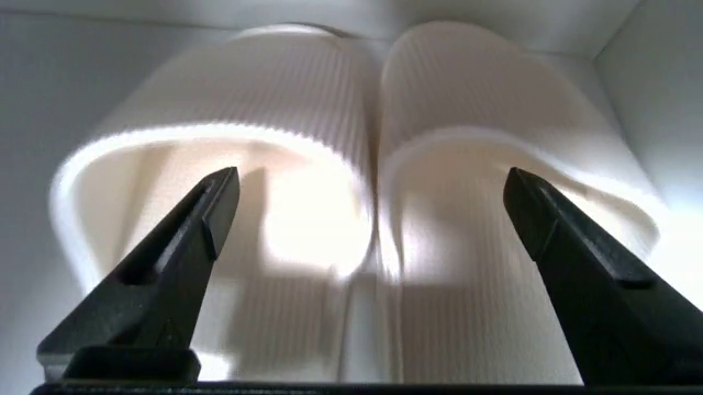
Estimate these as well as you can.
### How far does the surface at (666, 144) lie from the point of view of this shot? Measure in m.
0.165 m

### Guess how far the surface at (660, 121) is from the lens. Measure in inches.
6.6 in

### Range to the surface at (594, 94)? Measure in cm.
20.3 cm

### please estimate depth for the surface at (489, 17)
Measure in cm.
19.1 cm

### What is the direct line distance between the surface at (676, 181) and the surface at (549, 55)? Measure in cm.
9.7 cm

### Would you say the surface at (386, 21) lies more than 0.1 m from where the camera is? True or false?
true

